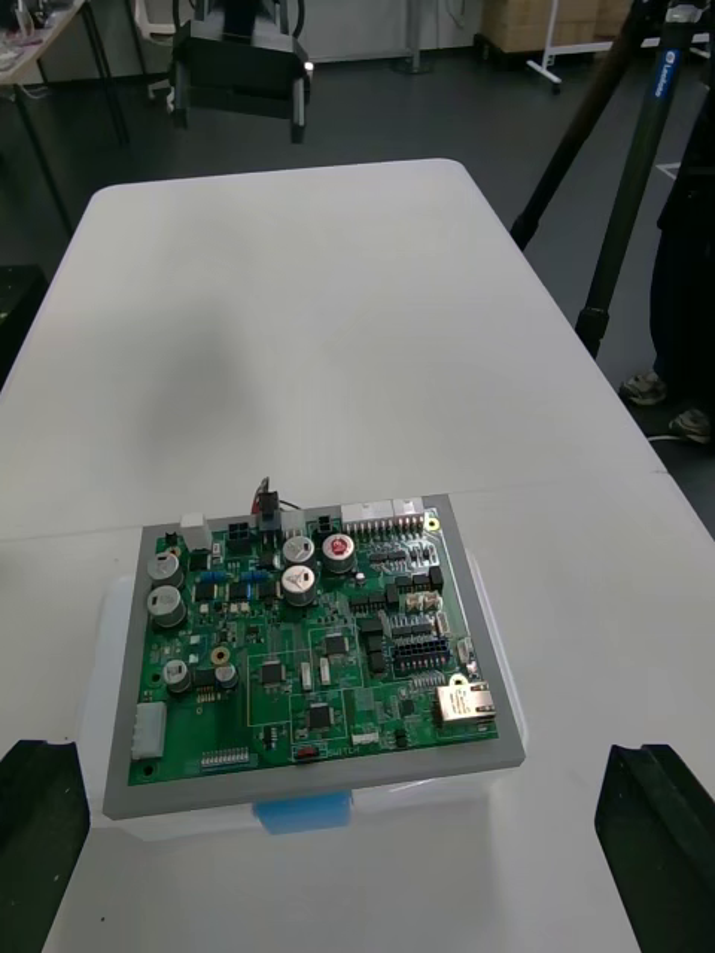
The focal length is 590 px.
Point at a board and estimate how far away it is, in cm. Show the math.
Location: (386, 649)
Edge pixels: (144, 648), (461, 606)
Size in the image = √((461 - 144)² + (648 - 606)²) = 320 px
Actual size ≈ 17.0 cm
Distance from the camera = focal length × actual size / size in the image = 590 × 17.0 / 320 = 31.3 cm
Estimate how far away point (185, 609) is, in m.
0.320
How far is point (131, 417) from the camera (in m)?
0.655
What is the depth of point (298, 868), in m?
0.361
